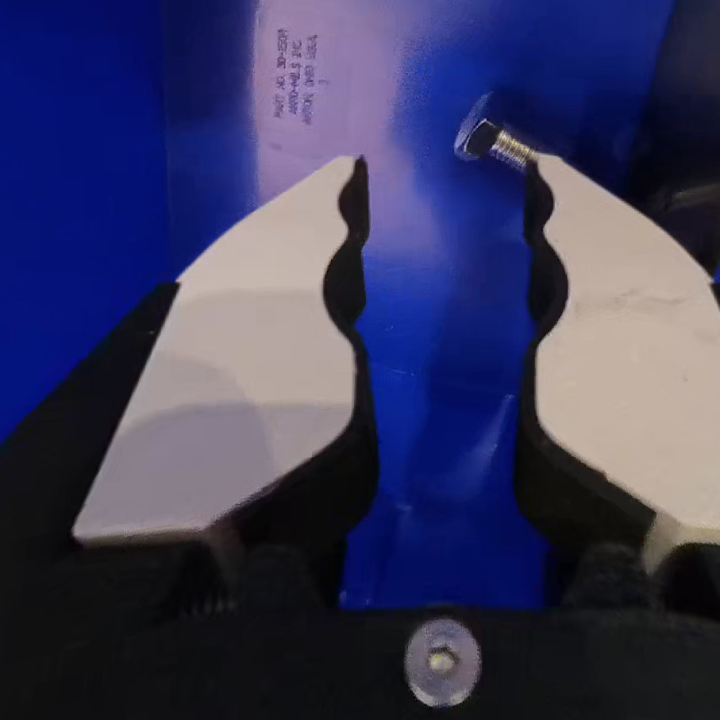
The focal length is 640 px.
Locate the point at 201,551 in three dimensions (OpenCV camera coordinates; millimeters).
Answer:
(-14, 17, 70)

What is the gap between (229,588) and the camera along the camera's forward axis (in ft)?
0.244

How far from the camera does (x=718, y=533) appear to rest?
0.063 m

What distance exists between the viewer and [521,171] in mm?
168

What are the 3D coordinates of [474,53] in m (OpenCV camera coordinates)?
(0.030, -0.080, 0.151)

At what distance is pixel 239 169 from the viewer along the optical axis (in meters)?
0.188

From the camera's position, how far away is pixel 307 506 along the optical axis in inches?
2.94

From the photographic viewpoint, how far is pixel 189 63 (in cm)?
17.2

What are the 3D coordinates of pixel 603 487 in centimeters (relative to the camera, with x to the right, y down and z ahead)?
(2.5, 1.2, 6.7)

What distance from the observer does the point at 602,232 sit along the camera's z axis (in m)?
0.096

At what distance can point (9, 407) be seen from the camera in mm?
165

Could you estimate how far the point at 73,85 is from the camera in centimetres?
14.1
